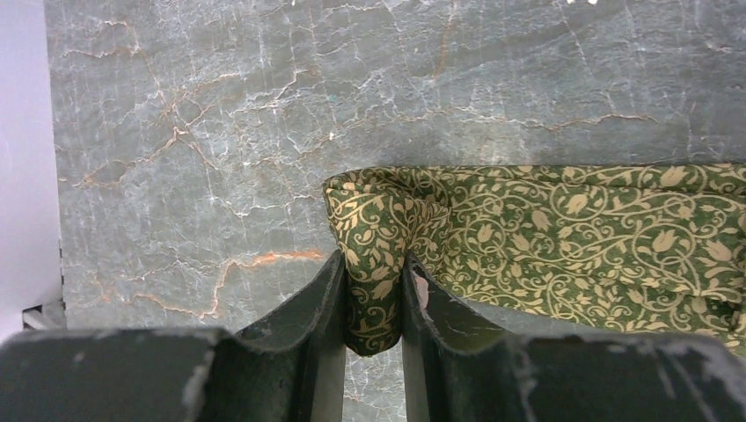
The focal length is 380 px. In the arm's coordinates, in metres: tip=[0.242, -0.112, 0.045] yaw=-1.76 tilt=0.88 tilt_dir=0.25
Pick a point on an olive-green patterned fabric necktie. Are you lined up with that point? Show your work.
Olive-green patterned fabric necktie: at (599, 246)
Going straight down, the gripper lands at: (409, 244)
Error right in the image ≈ 0.078 m
Error up in the image ≈ 0.008 m
Image right, in the arm's axes = (cos(yaw), sin(yaw)) = (cos(-1.76), sin(-1.76)) = (-0.188, -0.982)
Image up, in the arm's axes = (-sin(yaw), cos(yaw)) = (0.982, -0.188)
Move = error right · image right + error up · image up = 0.078 · (-0.188, -0.982) + 0.008 · (0.982, -0.188) = (-0.007, -0.078) m
Goal = tip + move = (0.242, -0.112) + (-0.007, -0.078) = (0.235, -0.190) m
Length of the move = √((-0.007)² + (-0.078)²) = 0.078 m
Lined up (within 0.02 m)? 0.078 ≥ 0.02, so no
